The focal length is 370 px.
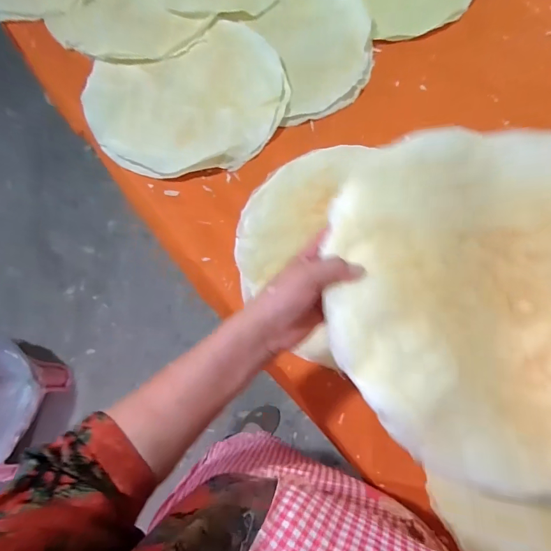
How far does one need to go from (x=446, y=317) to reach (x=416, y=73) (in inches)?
23.45

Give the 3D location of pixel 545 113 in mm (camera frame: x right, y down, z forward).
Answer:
(526, -315, 719)

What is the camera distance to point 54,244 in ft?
4.881

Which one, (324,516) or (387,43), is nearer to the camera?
(324,516)

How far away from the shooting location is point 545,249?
376 millimetres

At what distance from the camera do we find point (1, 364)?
1.038 m

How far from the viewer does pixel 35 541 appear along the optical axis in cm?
21.1

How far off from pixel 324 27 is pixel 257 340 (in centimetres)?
70.5

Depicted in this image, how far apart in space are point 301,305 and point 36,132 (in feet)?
5.786

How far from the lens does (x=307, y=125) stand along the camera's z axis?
689 millimetres

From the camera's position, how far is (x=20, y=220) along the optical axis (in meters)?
1.549

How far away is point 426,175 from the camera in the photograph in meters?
0.391

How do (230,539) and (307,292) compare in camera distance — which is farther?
(307,292)

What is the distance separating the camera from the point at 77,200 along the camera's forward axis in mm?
1524

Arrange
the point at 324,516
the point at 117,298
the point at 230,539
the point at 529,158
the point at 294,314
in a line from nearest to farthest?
the point at 230,539 < the point at 324,516 < the point at 294,314 < the point at 529,158 < the point at 117,298

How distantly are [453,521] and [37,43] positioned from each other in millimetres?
1107

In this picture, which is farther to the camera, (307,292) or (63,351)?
(63,351)

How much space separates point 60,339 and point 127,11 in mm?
1072

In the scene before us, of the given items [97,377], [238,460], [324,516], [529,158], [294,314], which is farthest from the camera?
[97,377]

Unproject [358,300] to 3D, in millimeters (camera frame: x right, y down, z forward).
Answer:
(78, 23, 347)

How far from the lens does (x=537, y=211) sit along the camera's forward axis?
0.389 meters

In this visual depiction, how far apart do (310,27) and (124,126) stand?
428mm

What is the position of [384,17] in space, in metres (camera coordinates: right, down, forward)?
(0.228, -0.538, 0.769)
